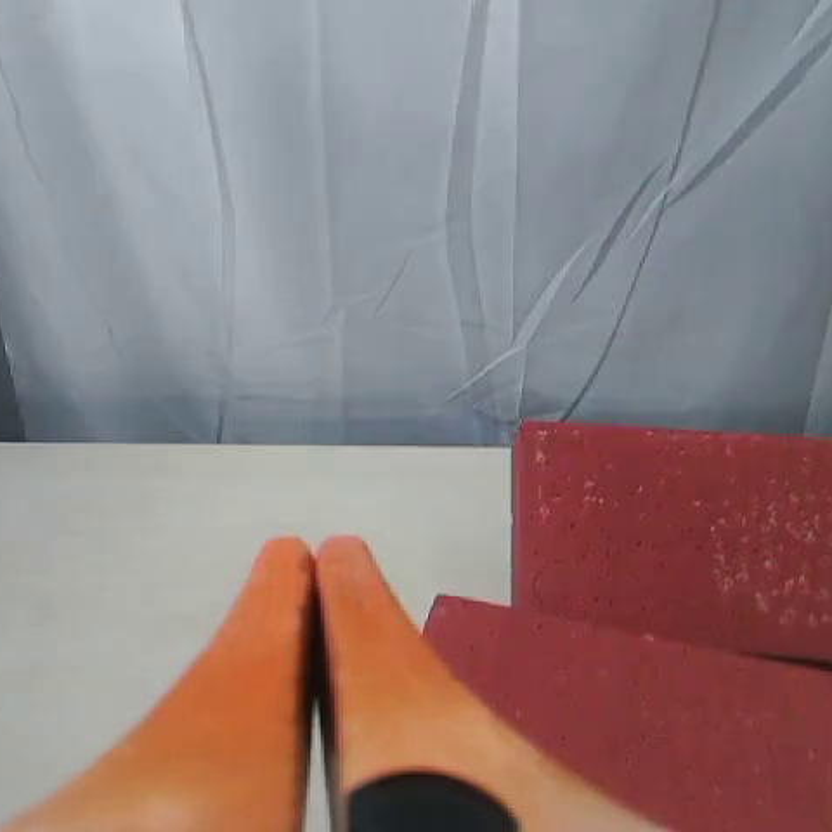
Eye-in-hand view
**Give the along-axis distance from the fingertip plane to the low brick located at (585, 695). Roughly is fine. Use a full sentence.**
Along the tool axis, the low brick located at (585, 695) sits beyond the tool tip by 0.20 metres.

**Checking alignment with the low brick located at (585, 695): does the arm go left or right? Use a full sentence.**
Aligning the TCP with the low brick located at (585, 695) requires a shift to the right.

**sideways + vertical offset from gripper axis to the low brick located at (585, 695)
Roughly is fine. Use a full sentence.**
The sideways and vertical offset from the gripper's axis to the low brick located at (585, 695) is 0.12 metres right and 0.19 metres down.

